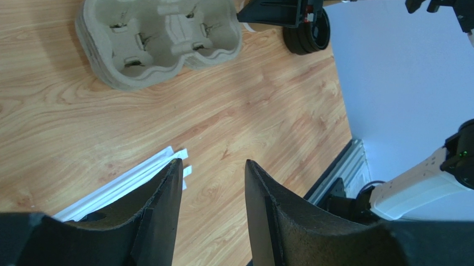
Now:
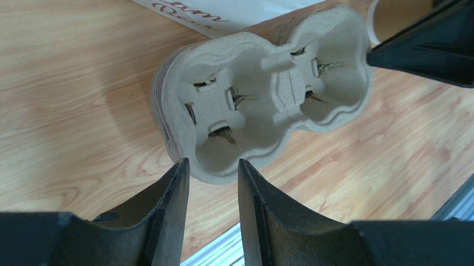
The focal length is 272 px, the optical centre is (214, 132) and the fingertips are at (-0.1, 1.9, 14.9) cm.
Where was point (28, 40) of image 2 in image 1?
out of view
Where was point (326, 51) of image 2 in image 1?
[209, 17]
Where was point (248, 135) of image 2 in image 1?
[154, 64]
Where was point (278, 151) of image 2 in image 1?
[175, 70]
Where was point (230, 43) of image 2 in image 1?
out of view
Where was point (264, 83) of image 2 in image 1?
[161, 23]
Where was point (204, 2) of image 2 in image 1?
out of view
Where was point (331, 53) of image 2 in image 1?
[212, 17]
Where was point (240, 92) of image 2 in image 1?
[146, 35]
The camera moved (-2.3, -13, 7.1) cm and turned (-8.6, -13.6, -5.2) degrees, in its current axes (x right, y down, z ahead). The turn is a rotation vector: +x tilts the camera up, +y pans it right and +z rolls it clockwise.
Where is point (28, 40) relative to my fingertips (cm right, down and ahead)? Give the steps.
In image 1: out of view, so can't triangulate
Depth by eye ≈ 19.2 cm
Right of the camera ≈ -13.4 cm
Down from the camera ≈ -6.7 cm
From the fingertips = (right, down, depth) - fingertips = (-13.4, -6.7, 19.2) - (-0.1, 1.9, 14.9) = (-13.3, -8.6, 4.3) cm
Between the fingers? no
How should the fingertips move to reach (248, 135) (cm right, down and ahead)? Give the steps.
In image 1: (154, 64)
Lens distortion: small
With the camera's turn undone = (154, 64) rotated by (8.6, 13.6, 5.2) degrees = (227, 18)
Disparity in y = 18 - 135 = -117 px
Pixels from centre = 18 - 132 = -114 px
Depth = (focal length · move down - pixels from centre · move ahead) / disparity = (272 · (-13) - (-114) · 7.1) / (-117) = (-3536 - (-809.4)) / (-117) = -2726.6 / (-117) = 23.3 cm
Right of the camera = (x - centre x) · depth / focal length = (248 - 214) · 23.3 / 272 = 2.9 cm
Down from the camera = (y - centre y) · depth / focal length = (135 - 132) · 23.3 / 272 = 0.3 cm
From the fingertips = (right, down, depth) - fingertips = (2.9, 0.3, 23.3) - (-0.1, 1.9, 14.9) = (3.0, -1.6, 8.4) cm
Between the fingers? no
